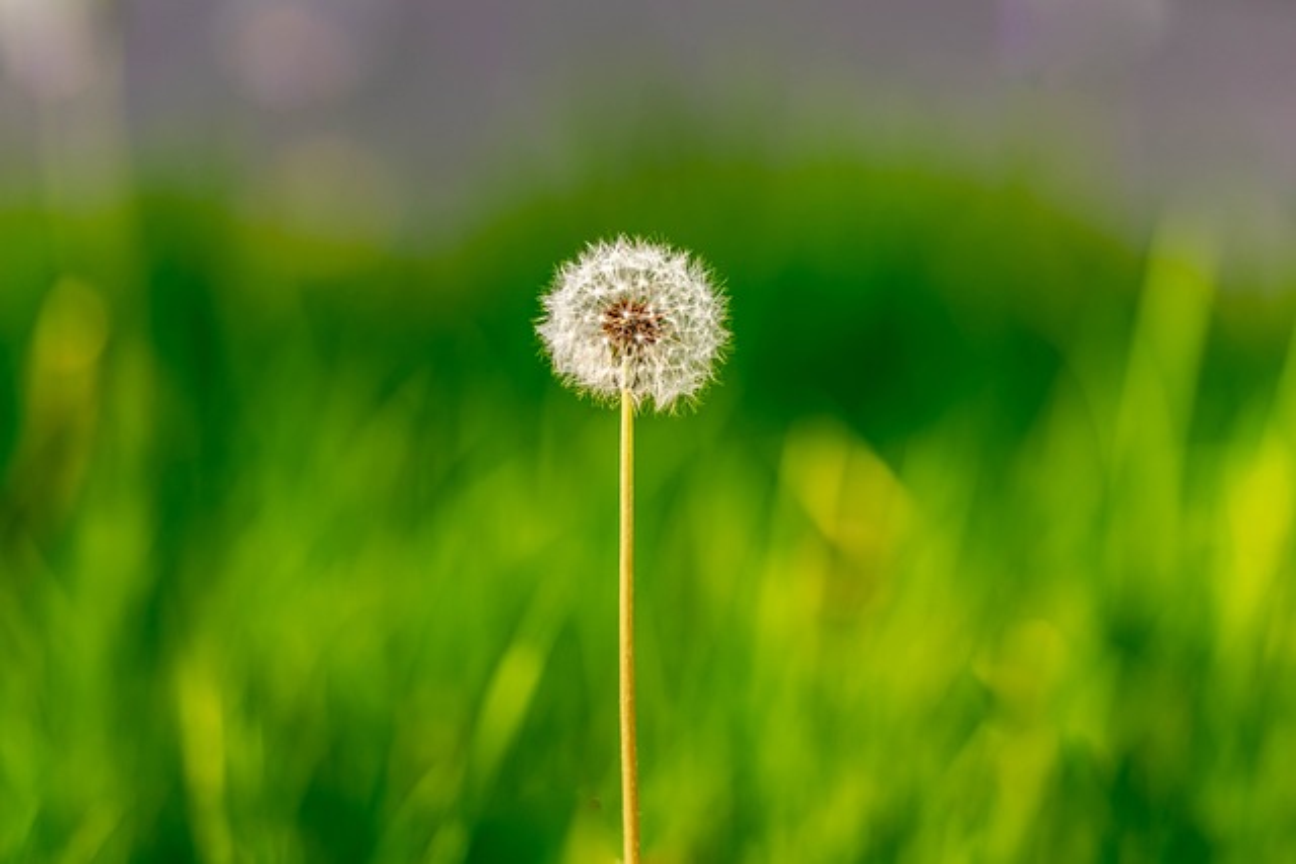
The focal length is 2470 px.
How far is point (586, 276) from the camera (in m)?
0.543
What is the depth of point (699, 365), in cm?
54.5
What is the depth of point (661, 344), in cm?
54.4
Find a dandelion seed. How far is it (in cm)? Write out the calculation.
Pixel: (634, 324)
Opposite edges: (545, 302), (725, 344)
Apparent span = √((725 − 545)² + (344 − 302)²) = 185 px
True span ≈ 4.1 cm
Depth = focal length × true span / apparent span = 2470 × 4.1 / 185 = 54.7 cm
